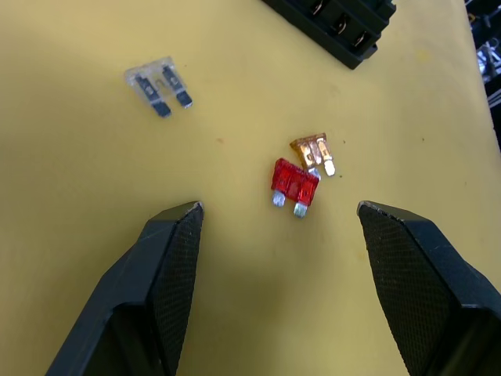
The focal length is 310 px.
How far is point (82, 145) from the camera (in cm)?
9.1
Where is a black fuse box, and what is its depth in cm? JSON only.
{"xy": [347, 27], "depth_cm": 16.6}
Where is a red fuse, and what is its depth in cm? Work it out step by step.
Pixel: (294, 183)
Opposite edges: (272, 178), (312, 198)
Size in the image = sqrt((312 - 272)^2 + (198 - 178)^2) = 45 px
Real size ≈ 1.7 cm
Distance = focal length * real size / size in the image = 310 * 1.7 / 45 = 11.7 cm
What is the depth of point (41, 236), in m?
0.077
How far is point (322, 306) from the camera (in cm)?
10.6
